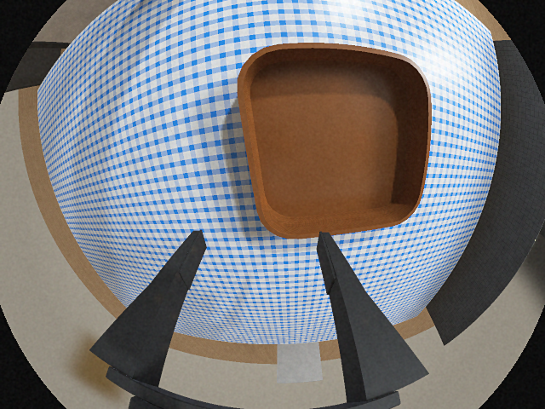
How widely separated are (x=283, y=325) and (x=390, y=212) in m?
0.39

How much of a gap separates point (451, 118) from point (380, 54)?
0.18 meters

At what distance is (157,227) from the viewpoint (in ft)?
0.86

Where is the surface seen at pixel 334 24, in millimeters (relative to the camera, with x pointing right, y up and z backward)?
(72, 209, -126)

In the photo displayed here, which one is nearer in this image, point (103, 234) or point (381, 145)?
point (381, 145)

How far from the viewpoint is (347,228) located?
0.20 meters

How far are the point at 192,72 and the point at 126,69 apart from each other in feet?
0.39

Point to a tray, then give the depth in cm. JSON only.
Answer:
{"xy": [334, 137], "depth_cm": 19.1}

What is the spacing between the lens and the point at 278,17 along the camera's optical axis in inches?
4.96

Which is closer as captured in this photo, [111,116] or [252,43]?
[252,43]

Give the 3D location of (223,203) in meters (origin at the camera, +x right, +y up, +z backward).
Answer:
(-0.066, 0.002, -0.238)

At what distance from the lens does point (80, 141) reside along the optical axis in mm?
186

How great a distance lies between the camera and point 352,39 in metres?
0.13

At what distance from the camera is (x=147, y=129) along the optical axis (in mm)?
189

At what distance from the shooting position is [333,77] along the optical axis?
0.519 ft

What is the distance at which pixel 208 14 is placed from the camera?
120 mm

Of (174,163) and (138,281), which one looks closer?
(174,163)

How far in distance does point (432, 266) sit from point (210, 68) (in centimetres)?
57.8
